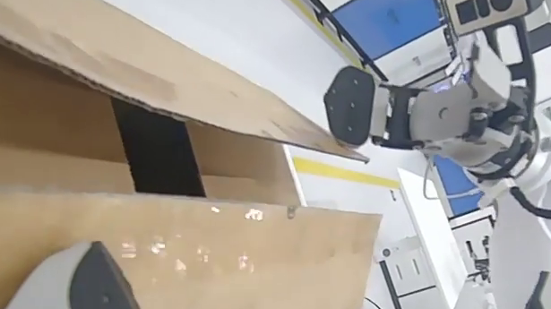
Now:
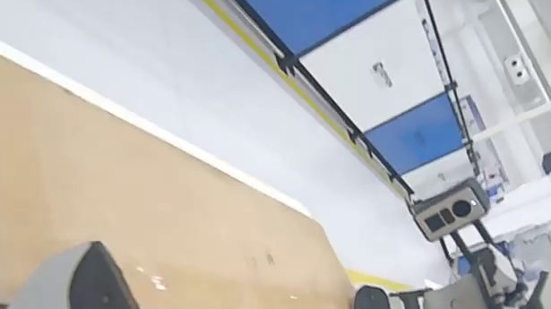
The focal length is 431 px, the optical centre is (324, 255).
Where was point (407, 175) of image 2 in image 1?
[380, 60]
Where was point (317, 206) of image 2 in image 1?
[285, 96]
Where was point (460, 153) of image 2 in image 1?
[437, 34]
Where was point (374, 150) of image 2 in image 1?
[344, 32]
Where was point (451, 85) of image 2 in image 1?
out of view
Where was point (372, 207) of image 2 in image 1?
hidden
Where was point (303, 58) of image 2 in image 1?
out of view
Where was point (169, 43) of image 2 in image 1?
out of view
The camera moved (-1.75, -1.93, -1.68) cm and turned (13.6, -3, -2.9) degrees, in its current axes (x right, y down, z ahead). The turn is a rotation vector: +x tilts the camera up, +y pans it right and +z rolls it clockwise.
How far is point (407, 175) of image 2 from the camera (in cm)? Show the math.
Same point in image 1: (380, 60)
Lens distortion: small
With the camera's turn undone = (380, 60) rotated by (-13.6, 3, 2.9) degrees = (405, 175)
Disparity in x = 405 - 407 = -2 px, too small to triangulate
Depth ≈ 532.5 cm
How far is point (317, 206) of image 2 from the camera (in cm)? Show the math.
Same point in image 1: (285, 96)
Lens distortion: small
With the camera's turn undone = (285, 96) rotated by (-13.6, 3, 2.9) degrees = (314, 204)
Disparity in x = 314 - 317 = -3 px, too small to triangulate
Depth ≈ 282.0 cm
